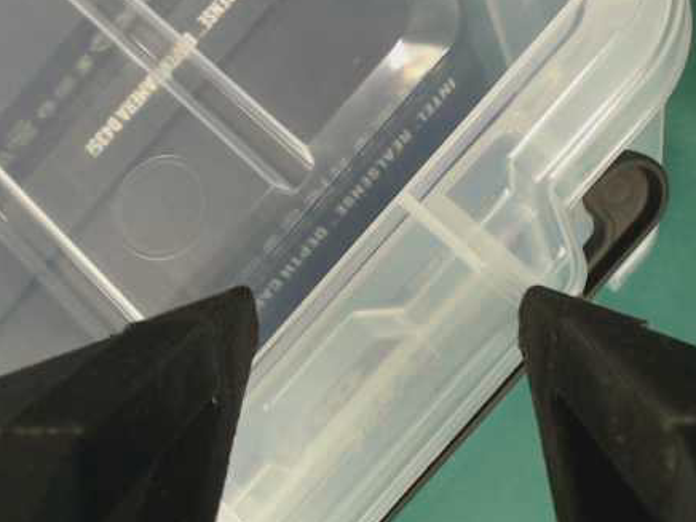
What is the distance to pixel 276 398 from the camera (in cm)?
17.5

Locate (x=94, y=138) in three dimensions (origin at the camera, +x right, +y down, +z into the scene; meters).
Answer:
(-0.059, -0.029, 0.245)

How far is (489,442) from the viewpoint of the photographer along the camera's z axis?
0.30 m

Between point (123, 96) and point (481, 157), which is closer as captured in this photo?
point (481, 157)

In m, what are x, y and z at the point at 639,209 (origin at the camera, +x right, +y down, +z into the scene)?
(0.062, -0.011, 0.220)

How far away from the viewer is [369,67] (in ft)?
0.76

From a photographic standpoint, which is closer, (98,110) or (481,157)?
(481,157)

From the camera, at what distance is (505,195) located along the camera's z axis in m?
0.17

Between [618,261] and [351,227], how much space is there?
2.26 inches

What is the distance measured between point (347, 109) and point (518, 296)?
7.5cm

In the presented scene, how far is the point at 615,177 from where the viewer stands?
222 millimetres

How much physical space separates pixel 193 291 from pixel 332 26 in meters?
0.07

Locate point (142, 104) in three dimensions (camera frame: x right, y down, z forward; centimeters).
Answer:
(-4.7, -3.6, 24.3)

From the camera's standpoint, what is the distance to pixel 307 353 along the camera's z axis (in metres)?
0.17

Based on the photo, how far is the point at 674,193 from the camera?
0.28 m

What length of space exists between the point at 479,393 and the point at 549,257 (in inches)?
1.04

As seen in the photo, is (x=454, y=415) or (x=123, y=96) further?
(x=123, y=96)

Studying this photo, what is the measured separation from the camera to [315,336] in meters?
0.17

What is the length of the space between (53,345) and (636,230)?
0.13 meters

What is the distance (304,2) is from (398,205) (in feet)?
0.27

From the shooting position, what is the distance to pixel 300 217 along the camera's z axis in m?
0.23
